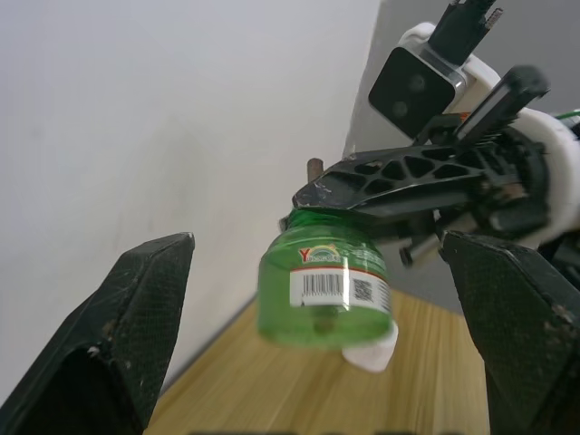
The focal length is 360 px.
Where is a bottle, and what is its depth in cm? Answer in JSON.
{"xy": [323, 287], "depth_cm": 9.1}
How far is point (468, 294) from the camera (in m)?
0.088
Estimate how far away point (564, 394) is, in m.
0.059
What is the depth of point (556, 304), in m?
0.063
